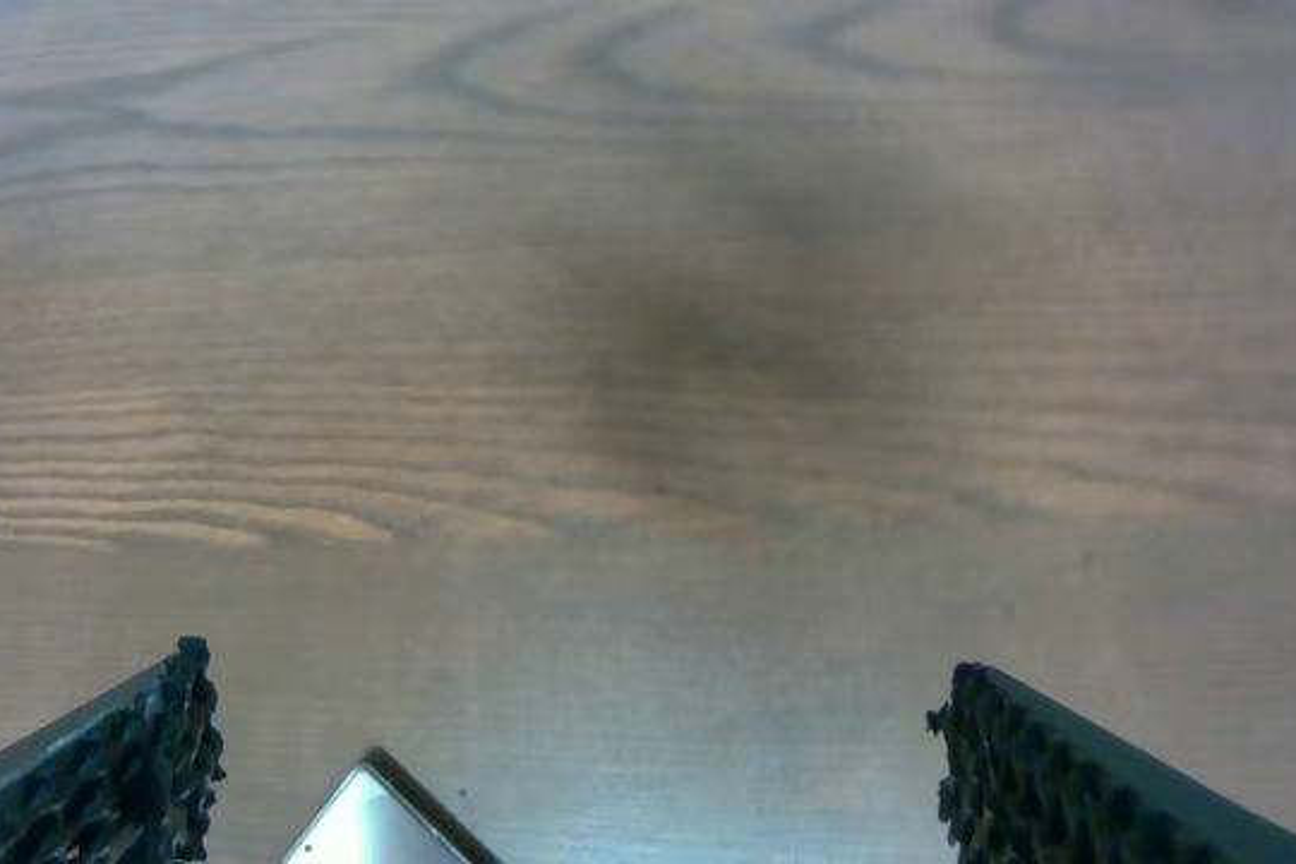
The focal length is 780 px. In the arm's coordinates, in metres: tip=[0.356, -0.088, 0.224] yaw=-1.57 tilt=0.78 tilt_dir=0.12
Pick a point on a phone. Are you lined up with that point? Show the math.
Phone: pixel (382, 824)
Going straight down, the gripper lands at: (659, 695)
Offset right in the image ≈ -0.109 m
Offset up in the image ≈ -0.051 m
Image right, in the arm's axes = (cos(yaw), sin(yaw)) = (cos(-1.57), sin(-1.57)) = (0.001, -1.000)
Image up, in the arm's axes = (-sin(yaw), cos(yaw)) = (1.000, 0.001)
Move = offset right × image right + offset up × image up = -0.109 × (0.001, -1.000) + (-0.051) × (1.000, 0.001) = (-0.051, 0.109) m
Goal = tip + move = (0.356, -0.088) + (-0.051, 0.109) = (0.305, 0.021) m
Distance to move = √((-0.051)² + 0.109²) = 0.120 m
Lined up (within 0.02 m)? 0.120 ≥ 0.02, so no
